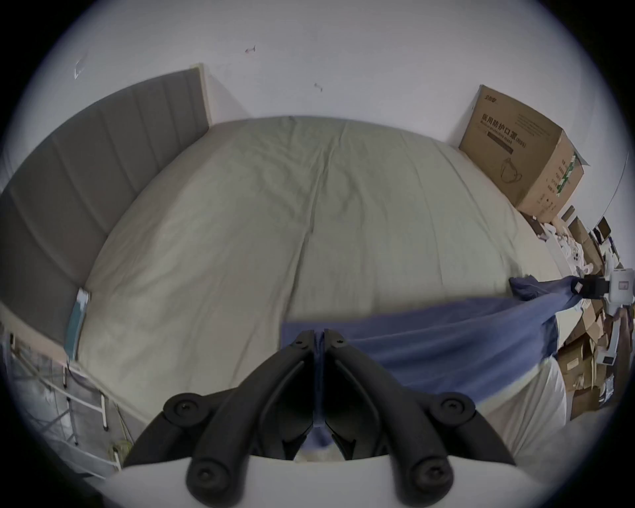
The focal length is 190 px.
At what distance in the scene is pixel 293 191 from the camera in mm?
379

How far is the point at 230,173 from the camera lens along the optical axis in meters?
0.423

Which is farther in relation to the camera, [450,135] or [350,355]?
[450,135]

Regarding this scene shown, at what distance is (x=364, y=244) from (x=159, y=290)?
34.9cm

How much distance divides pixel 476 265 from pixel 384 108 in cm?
91.1

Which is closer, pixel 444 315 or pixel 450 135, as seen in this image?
pixel 444 315

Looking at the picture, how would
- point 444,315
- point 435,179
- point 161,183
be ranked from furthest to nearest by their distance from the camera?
point 435,179, point 161,183, point 444,315

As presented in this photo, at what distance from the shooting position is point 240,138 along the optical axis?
22.97 inches

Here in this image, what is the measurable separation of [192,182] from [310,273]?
0.410m

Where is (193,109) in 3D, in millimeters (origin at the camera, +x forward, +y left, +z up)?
(552, 556, 652)

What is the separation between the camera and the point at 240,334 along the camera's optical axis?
0.209m

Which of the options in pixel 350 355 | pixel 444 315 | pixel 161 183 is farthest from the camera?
pixel 161 183

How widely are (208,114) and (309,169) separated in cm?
80.2

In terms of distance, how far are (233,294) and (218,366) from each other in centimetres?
10.0

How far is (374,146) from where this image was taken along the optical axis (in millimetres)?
580

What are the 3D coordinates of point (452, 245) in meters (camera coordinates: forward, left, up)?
(0.327, -0.279, 0.020)

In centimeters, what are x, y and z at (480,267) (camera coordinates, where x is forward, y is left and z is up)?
(29.9, -34.2, -2.7)

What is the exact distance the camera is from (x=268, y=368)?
6.8 centimetres

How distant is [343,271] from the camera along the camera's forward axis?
275mm

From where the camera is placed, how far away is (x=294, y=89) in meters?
0.683

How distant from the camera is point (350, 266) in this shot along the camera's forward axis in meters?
0.282

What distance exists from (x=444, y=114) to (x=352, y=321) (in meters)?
1.224

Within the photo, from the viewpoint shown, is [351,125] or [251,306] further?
[351,125]
